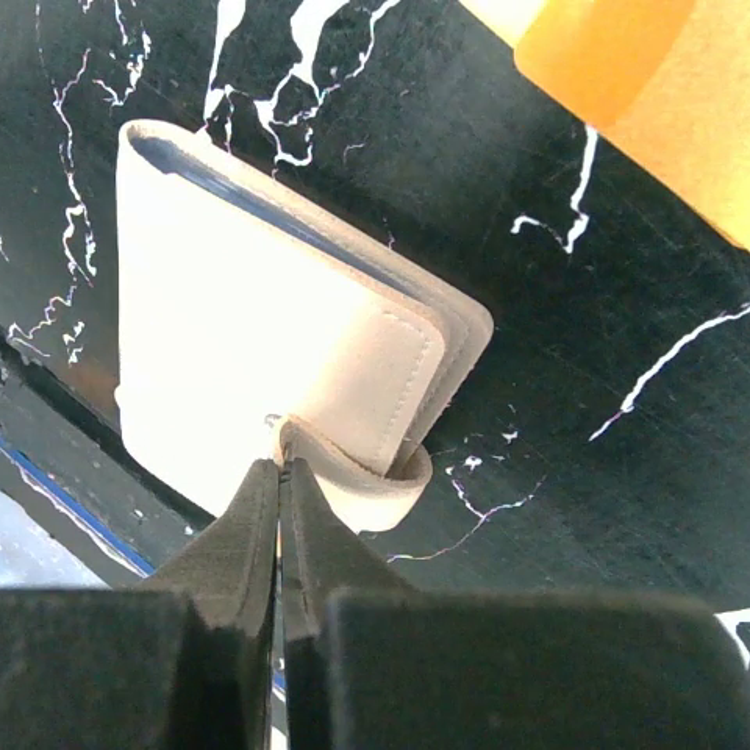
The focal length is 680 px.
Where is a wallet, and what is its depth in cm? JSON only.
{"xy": [250, 313], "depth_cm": 13.4}
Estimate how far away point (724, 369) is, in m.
0.103
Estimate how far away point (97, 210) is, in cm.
16.5
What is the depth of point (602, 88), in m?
0.084
